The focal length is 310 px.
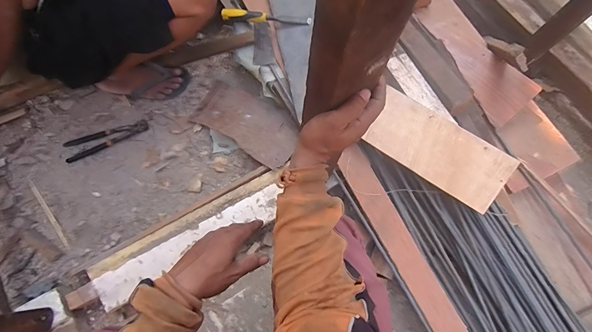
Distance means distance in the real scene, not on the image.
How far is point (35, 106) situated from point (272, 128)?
26.40 inches

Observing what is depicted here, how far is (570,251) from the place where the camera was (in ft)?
2.358

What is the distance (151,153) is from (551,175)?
1045mm

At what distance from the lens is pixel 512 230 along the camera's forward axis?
72.0cm

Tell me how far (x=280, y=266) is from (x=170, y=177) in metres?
0.573

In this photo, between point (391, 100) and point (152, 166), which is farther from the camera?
point (152, 166)

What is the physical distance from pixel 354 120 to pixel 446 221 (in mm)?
476

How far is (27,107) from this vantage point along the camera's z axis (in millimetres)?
870

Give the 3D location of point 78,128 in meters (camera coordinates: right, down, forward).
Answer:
(-0.613, -0.105, 0.880)

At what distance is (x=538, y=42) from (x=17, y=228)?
1.347 m

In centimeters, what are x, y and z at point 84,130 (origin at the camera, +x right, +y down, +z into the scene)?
(-59.7, -10.0, 87.9)

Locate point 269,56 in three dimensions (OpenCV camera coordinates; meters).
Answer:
(-0.070, -0.288, 0.820)

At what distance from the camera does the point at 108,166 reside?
85.4 centimetres

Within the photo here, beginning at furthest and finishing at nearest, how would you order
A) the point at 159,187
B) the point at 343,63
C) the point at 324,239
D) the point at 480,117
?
the point at 159,187 > the point at 480,117 > the point at 324,239 > the point at 343,63

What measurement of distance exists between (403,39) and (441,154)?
0.316 m

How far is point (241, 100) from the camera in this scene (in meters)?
0.903

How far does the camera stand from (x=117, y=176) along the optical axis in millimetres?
847

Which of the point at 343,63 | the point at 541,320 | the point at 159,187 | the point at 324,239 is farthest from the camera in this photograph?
the point at 159,187

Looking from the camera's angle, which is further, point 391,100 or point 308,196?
point 391,100

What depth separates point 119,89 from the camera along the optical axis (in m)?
0.894

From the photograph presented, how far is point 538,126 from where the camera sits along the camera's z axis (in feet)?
2.630

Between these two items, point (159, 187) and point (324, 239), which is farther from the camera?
point (159, 187)

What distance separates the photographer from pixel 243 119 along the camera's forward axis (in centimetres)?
86.8
